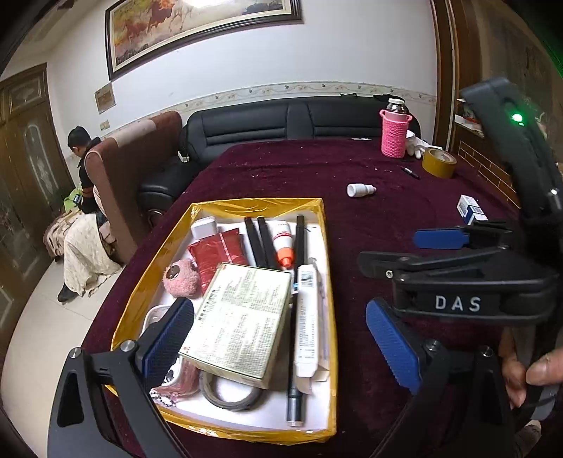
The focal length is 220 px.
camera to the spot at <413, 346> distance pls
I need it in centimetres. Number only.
6.6

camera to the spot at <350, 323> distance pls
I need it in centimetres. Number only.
21.7

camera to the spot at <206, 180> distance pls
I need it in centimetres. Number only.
53.5

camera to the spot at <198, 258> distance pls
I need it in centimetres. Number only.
27.3

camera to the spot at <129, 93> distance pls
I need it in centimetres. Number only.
138.5

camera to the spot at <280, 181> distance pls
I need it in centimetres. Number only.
49.3

